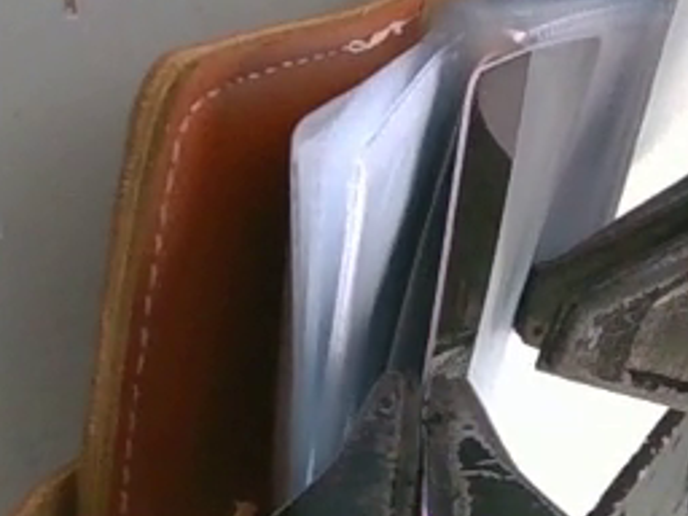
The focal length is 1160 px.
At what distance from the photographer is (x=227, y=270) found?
0.133 metres

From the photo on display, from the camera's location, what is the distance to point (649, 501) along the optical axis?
425 mm

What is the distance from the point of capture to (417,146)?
0.474 feet

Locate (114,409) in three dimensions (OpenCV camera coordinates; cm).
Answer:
(-2.4, 1.6, 12.5)

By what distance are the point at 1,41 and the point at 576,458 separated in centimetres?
25.1

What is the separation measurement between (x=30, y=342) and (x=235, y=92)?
34 millimetres

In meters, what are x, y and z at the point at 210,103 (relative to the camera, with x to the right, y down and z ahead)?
(-0.014, -0.016, 0.124)

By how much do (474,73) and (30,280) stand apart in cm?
6.5

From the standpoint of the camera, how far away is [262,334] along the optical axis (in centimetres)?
14.2

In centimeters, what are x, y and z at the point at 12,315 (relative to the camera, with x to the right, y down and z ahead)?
(-3.4, 0.6, 12.1)

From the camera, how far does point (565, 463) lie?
31.8 centimetres

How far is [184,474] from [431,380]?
0.106 ft

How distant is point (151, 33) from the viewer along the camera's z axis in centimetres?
12.1

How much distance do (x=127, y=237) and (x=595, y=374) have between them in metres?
0.091

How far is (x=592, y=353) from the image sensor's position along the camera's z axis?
0.605 feet

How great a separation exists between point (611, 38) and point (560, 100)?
1.7 cm

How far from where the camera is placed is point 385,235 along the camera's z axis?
5.66 inches

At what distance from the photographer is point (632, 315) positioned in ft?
0.602
